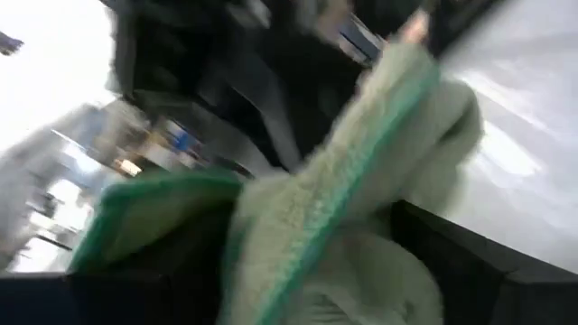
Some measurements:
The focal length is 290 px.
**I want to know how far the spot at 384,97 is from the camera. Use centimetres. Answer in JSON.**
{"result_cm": 7.6}

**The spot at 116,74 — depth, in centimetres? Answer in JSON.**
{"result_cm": 14.1}

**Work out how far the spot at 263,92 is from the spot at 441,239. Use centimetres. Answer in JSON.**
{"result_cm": 8.5}

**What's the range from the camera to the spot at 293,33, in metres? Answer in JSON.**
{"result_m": 0.122}

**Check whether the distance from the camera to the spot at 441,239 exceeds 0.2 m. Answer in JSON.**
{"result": false}

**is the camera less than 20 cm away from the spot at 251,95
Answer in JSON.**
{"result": true}

